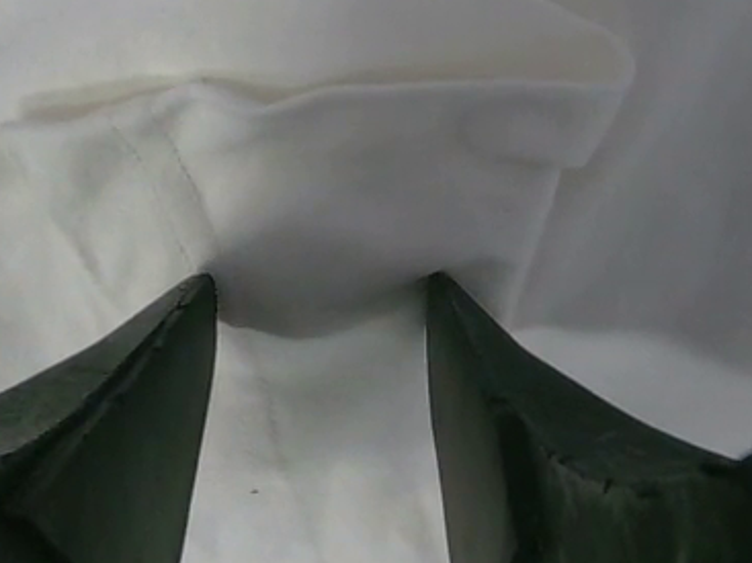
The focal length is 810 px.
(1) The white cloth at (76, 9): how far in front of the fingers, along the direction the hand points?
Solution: About 3.1 centimetres
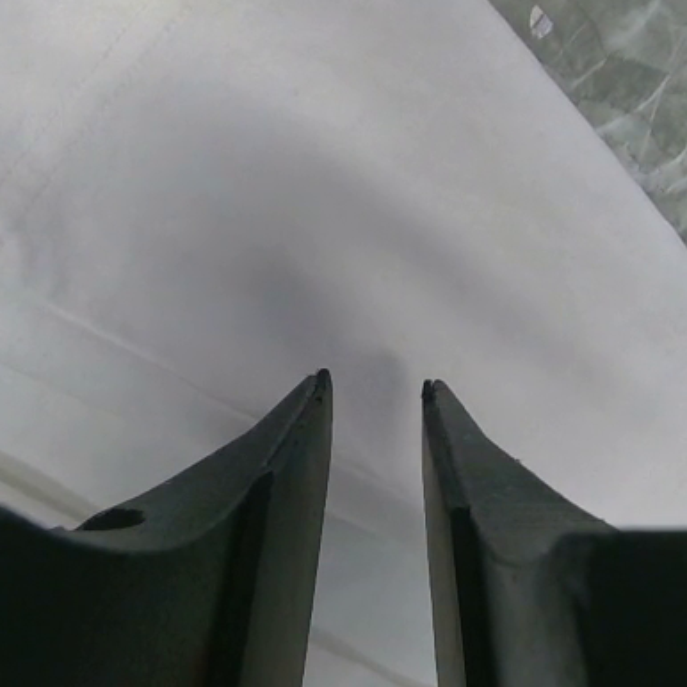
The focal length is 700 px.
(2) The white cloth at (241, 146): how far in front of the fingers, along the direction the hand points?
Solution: About 4.2 centimetres
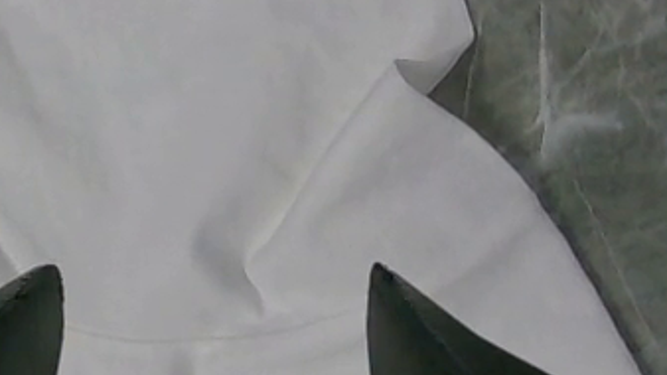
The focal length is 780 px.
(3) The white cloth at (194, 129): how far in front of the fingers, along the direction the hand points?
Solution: About 11.9 centimetres
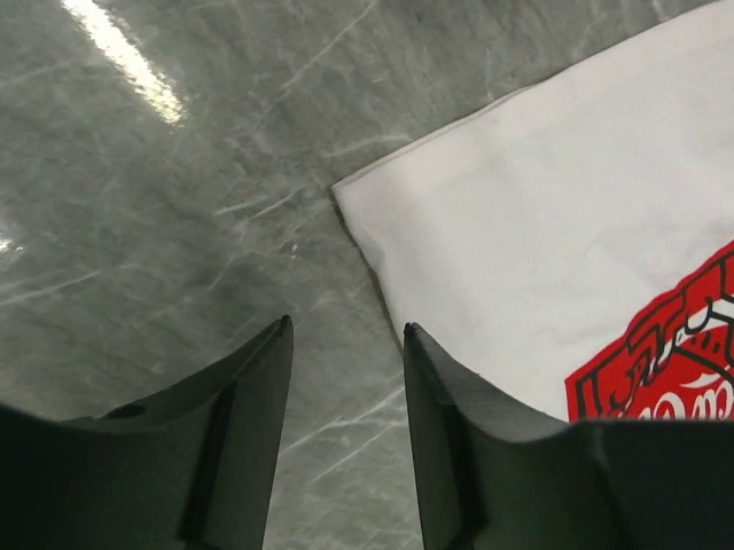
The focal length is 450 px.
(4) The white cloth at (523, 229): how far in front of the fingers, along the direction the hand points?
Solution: About 12.3 centimetres
